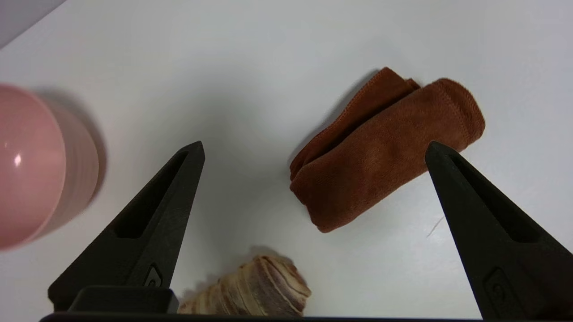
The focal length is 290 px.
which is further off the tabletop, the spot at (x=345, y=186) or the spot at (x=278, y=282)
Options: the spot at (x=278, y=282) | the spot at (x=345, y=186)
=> the spot at (x=345, y=186)
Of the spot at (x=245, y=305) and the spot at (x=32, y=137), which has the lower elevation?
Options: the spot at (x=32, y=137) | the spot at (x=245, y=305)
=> the spot at (x=32, y=137)
